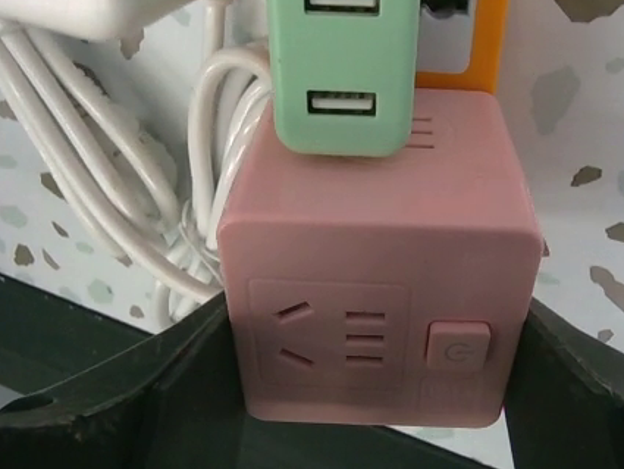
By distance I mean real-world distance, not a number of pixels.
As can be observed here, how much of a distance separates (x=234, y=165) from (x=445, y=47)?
0.093 metres

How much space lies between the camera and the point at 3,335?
39.0cm

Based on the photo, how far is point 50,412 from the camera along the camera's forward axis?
71 mm

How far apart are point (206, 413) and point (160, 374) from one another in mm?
19

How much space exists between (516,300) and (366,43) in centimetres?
5.4

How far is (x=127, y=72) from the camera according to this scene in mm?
231

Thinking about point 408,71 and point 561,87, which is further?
point 561,87

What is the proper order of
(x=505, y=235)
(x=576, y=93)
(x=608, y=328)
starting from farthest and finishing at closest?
(x=608, y=328), (x=576, y=93), (x=505, y=235)

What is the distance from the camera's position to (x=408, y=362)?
0.381 ft

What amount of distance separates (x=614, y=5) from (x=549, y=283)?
0.322 feet

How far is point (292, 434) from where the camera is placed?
32.0 centimetres

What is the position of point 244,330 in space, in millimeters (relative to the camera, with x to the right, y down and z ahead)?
(-13, 19, 117)

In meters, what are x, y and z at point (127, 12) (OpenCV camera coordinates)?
(-0.033, -0.040, 0.108)

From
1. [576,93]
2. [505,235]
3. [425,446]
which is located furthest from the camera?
[425,446]

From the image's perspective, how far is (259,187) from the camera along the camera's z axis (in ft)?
0.355

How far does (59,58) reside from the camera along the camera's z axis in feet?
0.703

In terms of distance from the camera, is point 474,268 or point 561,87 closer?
point 474,268

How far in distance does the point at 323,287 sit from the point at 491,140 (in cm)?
4.7

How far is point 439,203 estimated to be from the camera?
102mm

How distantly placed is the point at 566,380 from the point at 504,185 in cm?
3.7

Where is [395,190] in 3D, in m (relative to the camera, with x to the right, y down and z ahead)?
(0.015, -0.008, 0.105)

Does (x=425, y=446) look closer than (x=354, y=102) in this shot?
No

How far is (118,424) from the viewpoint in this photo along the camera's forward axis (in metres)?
0.074
